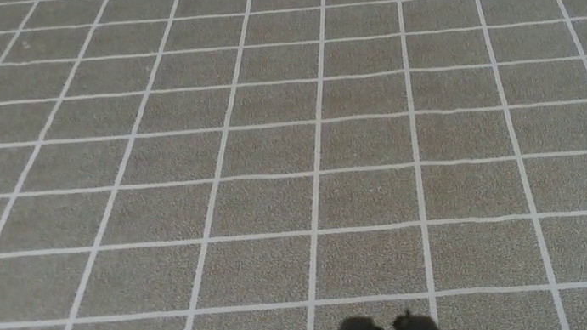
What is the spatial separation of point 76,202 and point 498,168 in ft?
0.645

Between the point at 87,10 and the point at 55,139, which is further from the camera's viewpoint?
the point at 87,10

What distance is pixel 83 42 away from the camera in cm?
48.0

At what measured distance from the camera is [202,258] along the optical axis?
332 millimetres

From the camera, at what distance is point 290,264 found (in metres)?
0.322

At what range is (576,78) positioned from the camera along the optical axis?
1.300 ft

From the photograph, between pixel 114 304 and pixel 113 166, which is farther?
pixel 113 166

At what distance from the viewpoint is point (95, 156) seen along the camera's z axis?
0.394 m

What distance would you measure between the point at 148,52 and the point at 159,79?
0.032 metres

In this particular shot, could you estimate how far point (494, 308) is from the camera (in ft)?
0.955

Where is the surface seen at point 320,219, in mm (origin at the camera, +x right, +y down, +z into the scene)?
(12, 24, 340)

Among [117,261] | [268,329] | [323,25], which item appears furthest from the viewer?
[323,25]

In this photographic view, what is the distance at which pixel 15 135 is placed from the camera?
414 millimetres

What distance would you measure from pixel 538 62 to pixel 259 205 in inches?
6.96

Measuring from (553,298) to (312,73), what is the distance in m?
0.194

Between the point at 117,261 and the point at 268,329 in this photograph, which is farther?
the point at 117,261

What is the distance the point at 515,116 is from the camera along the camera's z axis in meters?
0.378

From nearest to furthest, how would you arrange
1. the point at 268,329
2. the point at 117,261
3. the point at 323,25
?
1. the point at 268,329
2. the point at 117,261
3. the point at 323,25

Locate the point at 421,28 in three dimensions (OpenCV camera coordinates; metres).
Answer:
(0.076, -0.081, 0.450)

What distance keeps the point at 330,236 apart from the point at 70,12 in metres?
0.270

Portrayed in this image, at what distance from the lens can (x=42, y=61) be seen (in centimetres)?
46.8

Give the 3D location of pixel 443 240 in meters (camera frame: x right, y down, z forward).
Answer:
(0.064, 0.032, 0.321)

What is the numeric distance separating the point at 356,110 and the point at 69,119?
152mm
